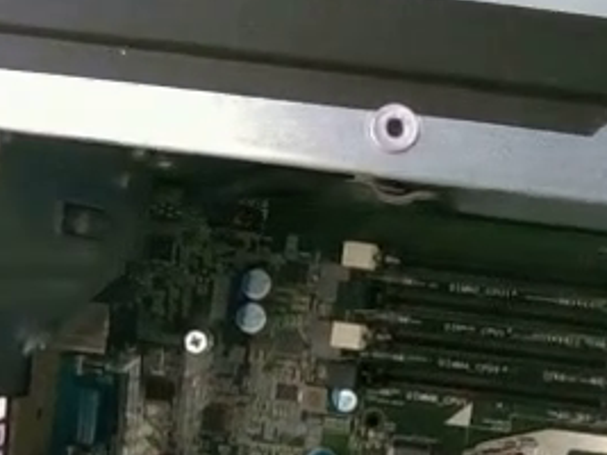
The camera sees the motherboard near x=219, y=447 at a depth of 25 cm.
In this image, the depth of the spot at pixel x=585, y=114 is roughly 9 cm.
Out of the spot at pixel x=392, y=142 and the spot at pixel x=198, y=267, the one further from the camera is the spot at pixel x=198, y=267.
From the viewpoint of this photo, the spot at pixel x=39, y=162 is 14 cm away.
